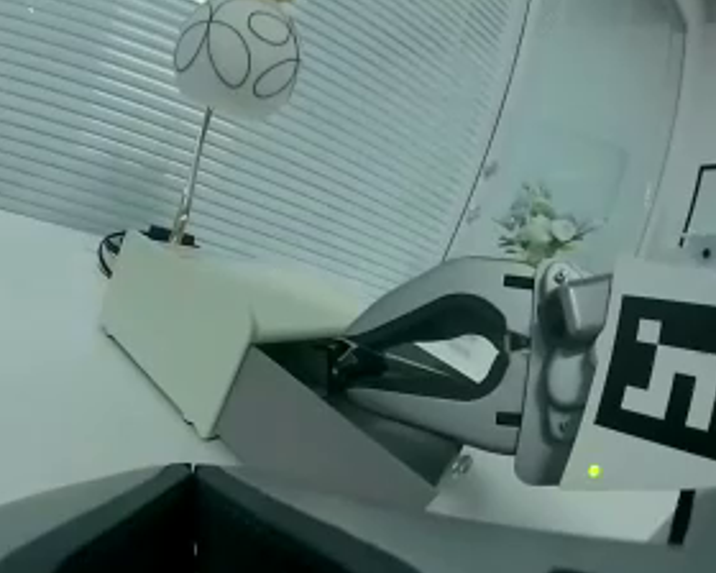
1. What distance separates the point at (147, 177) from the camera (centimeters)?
52 centimetres
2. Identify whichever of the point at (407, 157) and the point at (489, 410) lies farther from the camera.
The point at (407, 157)
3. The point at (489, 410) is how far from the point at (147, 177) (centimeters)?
55 centimetres
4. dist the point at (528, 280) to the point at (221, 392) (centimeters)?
17 centimetres
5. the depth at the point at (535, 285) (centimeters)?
20 centimetres
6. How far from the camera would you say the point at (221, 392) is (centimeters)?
19 centimetres
